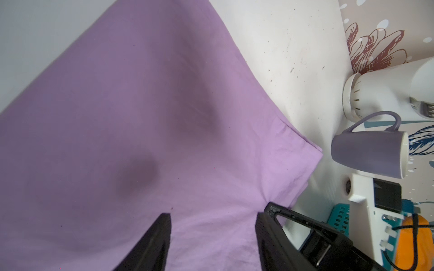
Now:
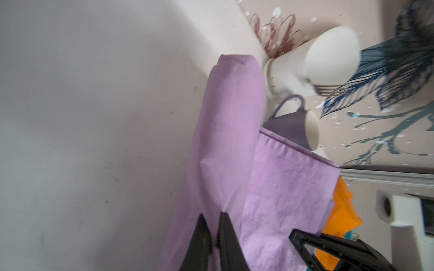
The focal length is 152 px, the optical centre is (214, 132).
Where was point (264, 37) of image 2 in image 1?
[355, 50]
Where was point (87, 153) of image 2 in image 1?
[210, 82]
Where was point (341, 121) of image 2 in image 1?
[416, 170]
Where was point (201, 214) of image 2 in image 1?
moved
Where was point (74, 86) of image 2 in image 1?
[217, 22]
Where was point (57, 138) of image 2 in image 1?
[196, 58]
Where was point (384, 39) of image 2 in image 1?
out of view
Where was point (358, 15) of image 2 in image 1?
out of view
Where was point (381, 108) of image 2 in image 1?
out of view
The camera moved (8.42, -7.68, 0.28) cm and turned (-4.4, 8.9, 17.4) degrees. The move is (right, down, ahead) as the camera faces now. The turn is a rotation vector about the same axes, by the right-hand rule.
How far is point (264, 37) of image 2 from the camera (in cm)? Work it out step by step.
In image 1: (355, 50)
Lens distortion: small, but non-square pixels can throw off triangulation
Estimated depth: about 40.7 cm
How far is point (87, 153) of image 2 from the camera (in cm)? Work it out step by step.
In image 1: (210, 82)
Lens distortion: small
With the camera's turn undone = (210, 82) rotated by (4.4, -8.9, -17.4) degrees = (168, 75)
Parallax in x = 168 - 87 = 81 px
Pixels from centre = 168 - 214 = -46 px
Depth = (focal length * move right - pixels from centre * move ahead) / parallax = (152 * 8.42 - (-46) * 0.28) / 81 = (1279.84 - (-12.88)) / 81 = 1292.72 / 81 = 16.0 cm
